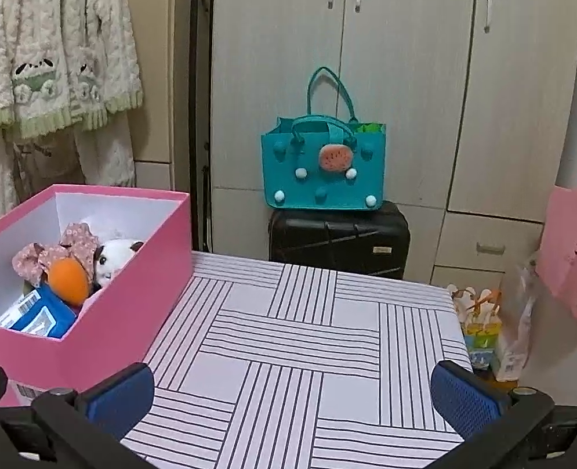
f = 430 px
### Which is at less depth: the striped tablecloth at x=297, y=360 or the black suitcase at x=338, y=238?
the striped tablecloth

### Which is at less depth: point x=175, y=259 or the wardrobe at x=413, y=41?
point x=175, y=259

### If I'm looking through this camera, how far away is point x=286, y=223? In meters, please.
roughly 1.063 m

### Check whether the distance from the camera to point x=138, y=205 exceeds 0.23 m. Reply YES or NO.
YES

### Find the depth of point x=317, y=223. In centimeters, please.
roughly 105.6 cm

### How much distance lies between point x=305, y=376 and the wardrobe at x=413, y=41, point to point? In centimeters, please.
roughly 97.5 cm

